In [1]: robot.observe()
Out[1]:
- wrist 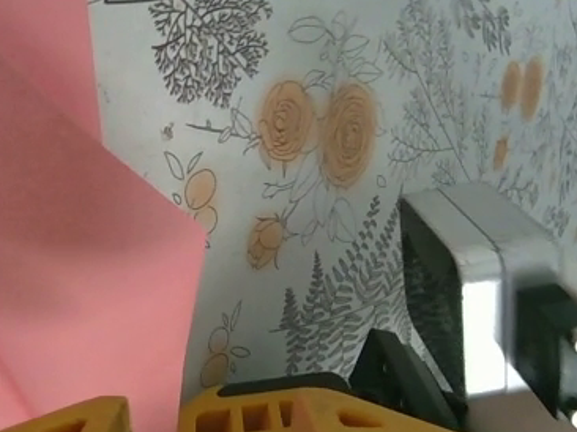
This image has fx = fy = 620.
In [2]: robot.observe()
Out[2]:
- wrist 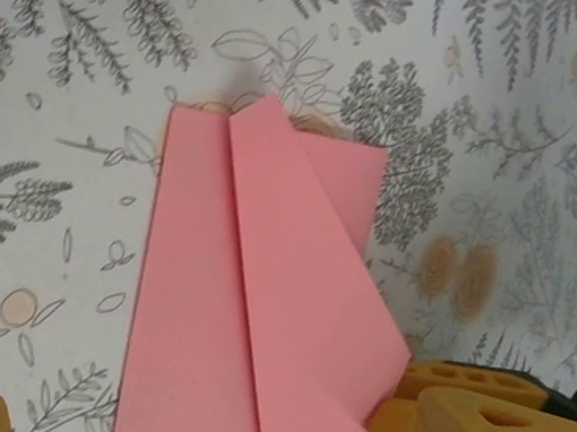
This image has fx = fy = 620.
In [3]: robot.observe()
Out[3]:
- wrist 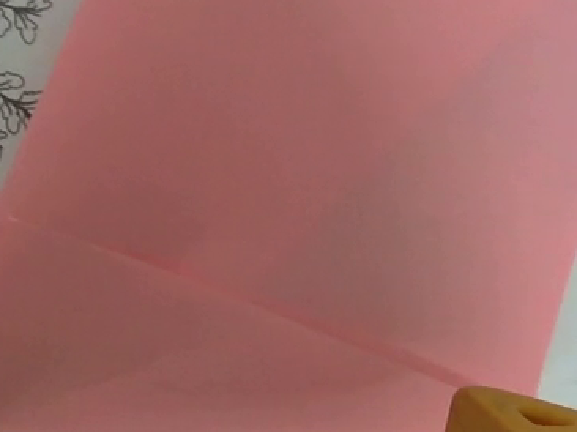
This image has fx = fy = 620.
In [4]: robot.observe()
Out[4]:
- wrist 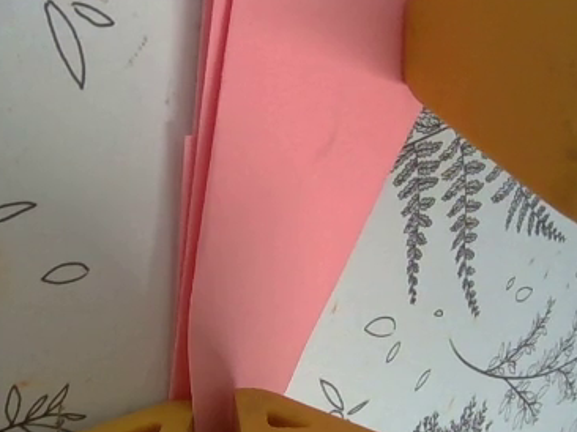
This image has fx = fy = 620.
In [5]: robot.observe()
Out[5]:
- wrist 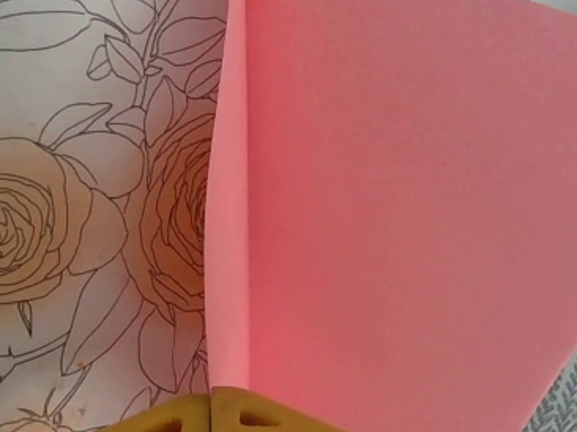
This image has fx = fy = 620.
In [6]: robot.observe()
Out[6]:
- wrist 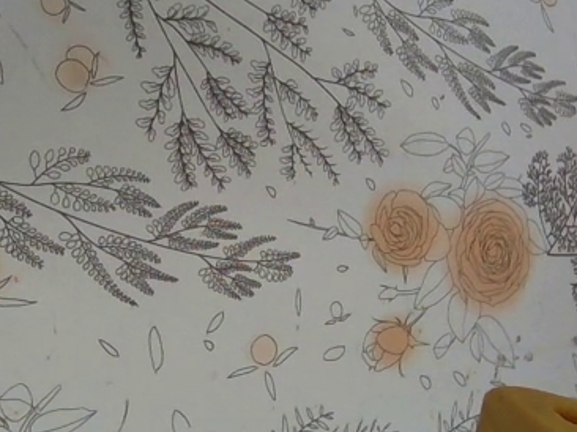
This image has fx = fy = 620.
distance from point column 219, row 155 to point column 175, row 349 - 59 millimetres
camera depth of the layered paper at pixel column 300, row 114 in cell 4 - 93 millimetres
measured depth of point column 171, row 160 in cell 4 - 82 millimetres
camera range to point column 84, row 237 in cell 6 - 166 millimetres
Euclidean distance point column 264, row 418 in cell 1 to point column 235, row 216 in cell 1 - 60 millimetres
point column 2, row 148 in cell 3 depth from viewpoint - 87 millimetres
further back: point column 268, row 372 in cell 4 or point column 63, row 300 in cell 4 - point column 268, row 372 in cell 4
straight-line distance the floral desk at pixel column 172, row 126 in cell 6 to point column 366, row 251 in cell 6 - 79 millimetres
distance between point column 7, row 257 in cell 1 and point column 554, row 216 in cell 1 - 477 millimetres
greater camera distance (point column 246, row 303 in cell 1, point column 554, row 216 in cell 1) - point column 554, row 216 in cell 1
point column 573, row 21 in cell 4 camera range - 65 millimetres
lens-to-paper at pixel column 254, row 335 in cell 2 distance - 199 millimetres
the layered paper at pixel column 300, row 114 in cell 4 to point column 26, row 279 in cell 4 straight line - 46 millimetres
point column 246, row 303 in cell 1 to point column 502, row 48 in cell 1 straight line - 225 millimetres
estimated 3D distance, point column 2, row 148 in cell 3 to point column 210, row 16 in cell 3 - 38 millimetres
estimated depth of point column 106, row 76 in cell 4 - 72 millimetres
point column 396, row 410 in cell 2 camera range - 212 millimetres
